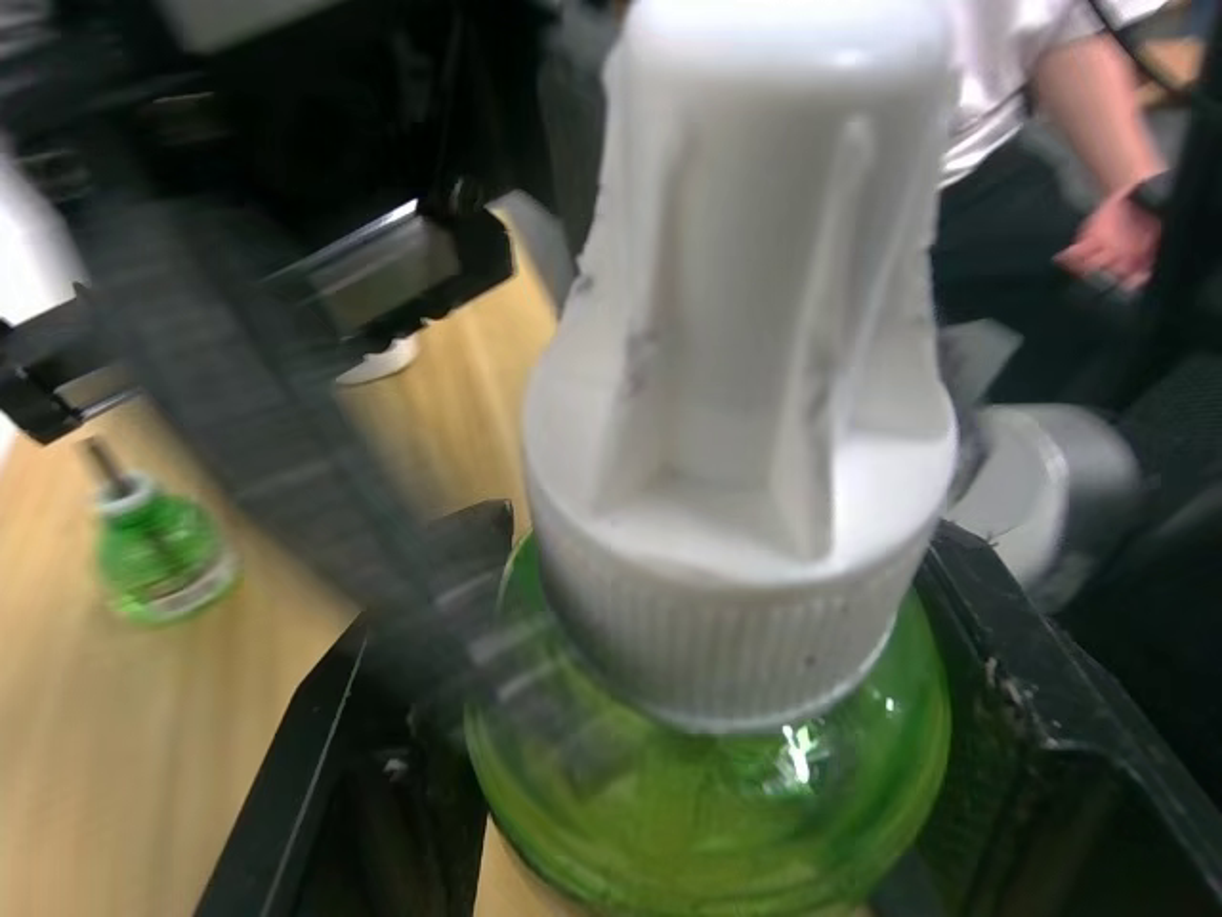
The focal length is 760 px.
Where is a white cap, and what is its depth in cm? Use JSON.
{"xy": [757, 300], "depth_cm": 4.9}
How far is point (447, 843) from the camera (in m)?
0.067
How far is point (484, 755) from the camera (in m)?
0.065
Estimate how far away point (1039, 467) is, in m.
0.269
